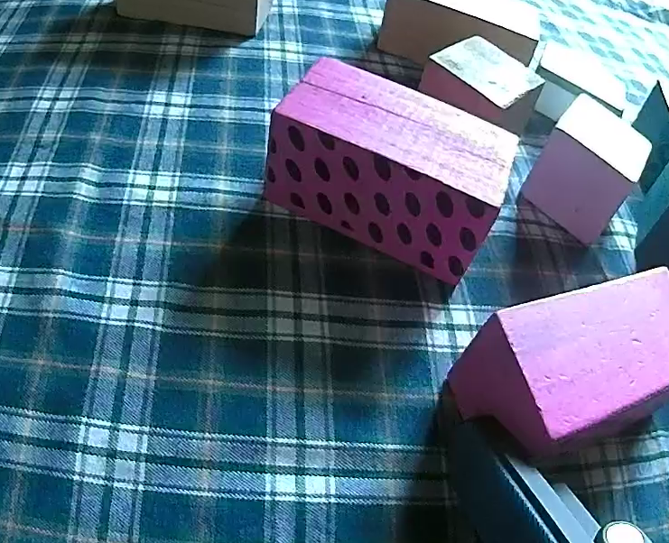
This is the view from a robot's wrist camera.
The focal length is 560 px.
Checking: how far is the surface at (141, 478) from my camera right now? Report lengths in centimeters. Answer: Roughly 10.3 cm
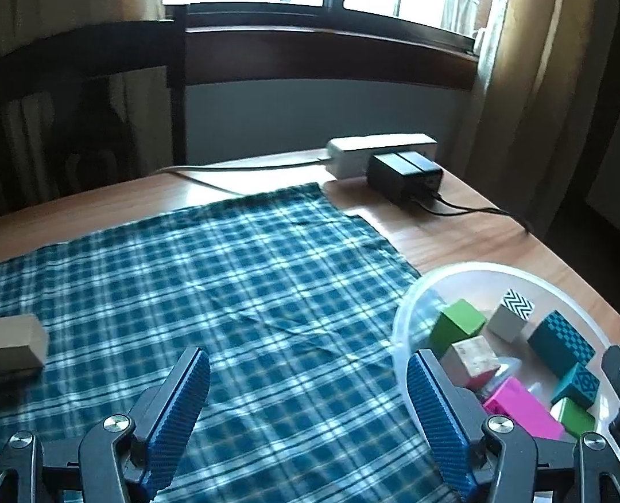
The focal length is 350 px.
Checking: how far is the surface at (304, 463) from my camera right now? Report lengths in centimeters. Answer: Roughly 18.0 cm
